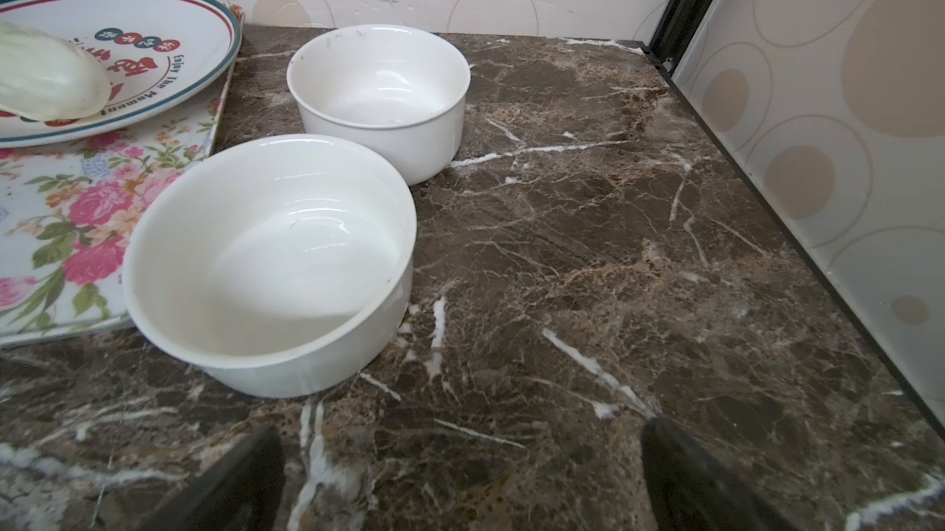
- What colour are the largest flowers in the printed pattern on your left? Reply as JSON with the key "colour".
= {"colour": "pink"}
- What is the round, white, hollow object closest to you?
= a bowl
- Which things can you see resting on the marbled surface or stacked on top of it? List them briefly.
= two bowls, a floral tray, a plate, a pale green object on the plate
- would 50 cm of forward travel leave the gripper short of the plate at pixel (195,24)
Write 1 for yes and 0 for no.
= 0
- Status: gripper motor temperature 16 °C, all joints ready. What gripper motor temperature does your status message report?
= 16 °C
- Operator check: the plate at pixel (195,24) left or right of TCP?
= left
